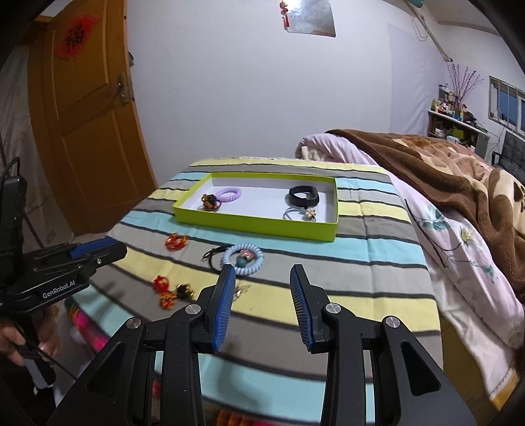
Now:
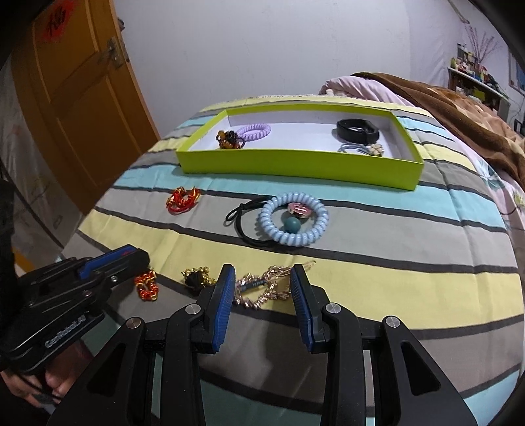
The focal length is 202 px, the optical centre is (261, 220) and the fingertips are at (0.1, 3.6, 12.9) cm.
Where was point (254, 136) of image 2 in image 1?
[228, 199]
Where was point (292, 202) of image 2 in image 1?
[243, 249]
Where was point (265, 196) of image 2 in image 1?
[229, 244]
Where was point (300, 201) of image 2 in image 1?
[248, 249]
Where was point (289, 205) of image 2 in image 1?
[241, 251]
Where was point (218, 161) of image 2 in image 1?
[201, 218]
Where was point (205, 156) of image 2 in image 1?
[193, 213]
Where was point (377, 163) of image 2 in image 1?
[302, 225]
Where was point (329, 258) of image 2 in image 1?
[259, 283]
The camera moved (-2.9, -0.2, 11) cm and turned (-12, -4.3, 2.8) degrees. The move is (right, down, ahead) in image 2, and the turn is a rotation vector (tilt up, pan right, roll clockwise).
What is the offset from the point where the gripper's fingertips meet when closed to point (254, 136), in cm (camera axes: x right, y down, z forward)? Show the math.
Match in image 1: (228, 199)
Lens distortion: too large to triangulate
Depth by eye ~ 26.5 cm
Right of the camera ~ -0.9 cm
Down from the camera ~ -11.6 cm
From the fingertips = (right, down, depth) - fingertips = (-0.9, -11.6, 26.5) - (0.1, 3.6, 12.9) = (-1.0, -15.2, 13.6) cm
Would the fingertips close on that exact spot? no
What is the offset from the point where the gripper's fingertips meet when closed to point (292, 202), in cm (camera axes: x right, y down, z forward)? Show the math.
Match in image 1: (243, 249)
Lens distortion: small
With the camera's turn undone = (243, 249) rotated by (12, 4.3, -2.8) degrees = (259, 207)
Shift in x = 259 - 292 = -33 px
Pixels from centre = 259 - 261 = -2 px
Depth = (focal length * move right - pixels from centre * move ahead) / shift = (202 * (-2.9) - (-2) * 11) / (-33) = (-585.8 - (-22)) / (-33) = -563.8 / (-33) = 17.1 cm
Right of the camera = (x - centre x) * depth / focal length = (292 - 261) * 17.1 / 202 = 2.6 cm
Down from the camera = (y - centre y) * depth / focal length = (202 - 220) * 17.1 / 202 = -1.5 cm
From the fingertips = (right, down, depth) - fingertips = (2.6, -1.5, 17.1) - (0.1, 3.6, 12.9) = (2.5, -5.1, 4.2) cm
Would the fingertips close on that exact spot? no
